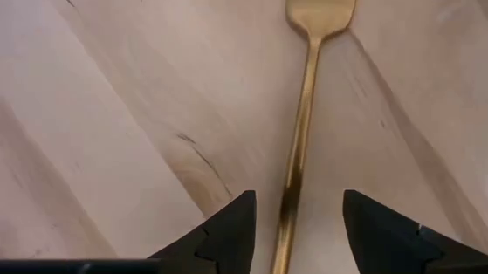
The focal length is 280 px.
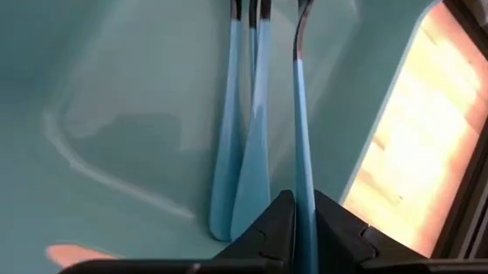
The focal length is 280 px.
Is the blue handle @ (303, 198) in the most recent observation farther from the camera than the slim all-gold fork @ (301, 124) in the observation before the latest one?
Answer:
no
